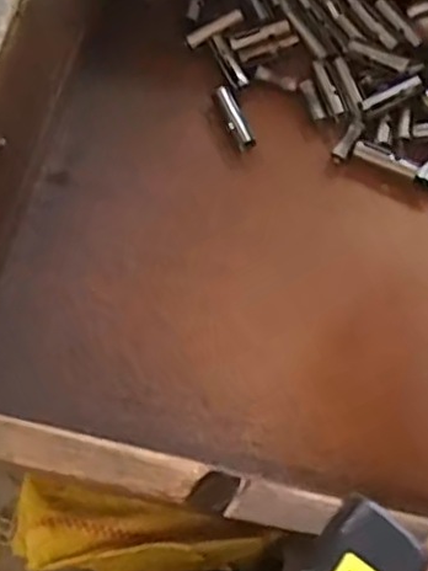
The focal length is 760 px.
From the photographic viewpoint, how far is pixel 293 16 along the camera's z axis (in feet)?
1.427

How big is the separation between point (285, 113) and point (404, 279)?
0.373ft

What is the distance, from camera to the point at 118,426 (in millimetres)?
370

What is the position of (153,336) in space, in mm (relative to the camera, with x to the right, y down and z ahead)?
(-31, 26, 391)

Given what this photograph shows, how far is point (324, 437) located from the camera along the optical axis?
0.375 metres

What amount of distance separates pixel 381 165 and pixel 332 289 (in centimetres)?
7.4

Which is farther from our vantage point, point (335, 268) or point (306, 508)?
point (335, 268)

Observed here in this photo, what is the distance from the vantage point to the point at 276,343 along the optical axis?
394 millimetres

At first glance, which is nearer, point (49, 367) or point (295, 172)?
point (49, 367)

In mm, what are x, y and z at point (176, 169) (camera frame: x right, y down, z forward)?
(-20, -64, 420)

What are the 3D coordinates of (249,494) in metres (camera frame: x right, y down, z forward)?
(0.015, 0.086, 0.314)

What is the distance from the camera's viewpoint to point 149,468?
0.284m

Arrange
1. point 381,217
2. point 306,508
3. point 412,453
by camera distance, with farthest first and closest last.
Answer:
point 381,217 > point 412,453 > point 306,508

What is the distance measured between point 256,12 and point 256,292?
0.547 feet

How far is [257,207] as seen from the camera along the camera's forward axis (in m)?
0.414

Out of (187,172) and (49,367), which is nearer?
(49,367)

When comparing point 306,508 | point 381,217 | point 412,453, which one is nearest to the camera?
point 306,508

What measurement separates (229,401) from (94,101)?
0.185 m

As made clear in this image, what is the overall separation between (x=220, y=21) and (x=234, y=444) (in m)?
0.236

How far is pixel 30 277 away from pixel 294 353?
14.1 cm

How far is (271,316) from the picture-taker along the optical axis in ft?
1.306

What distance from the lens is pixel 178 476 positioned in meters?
0.284

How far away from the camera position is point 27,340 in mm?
382
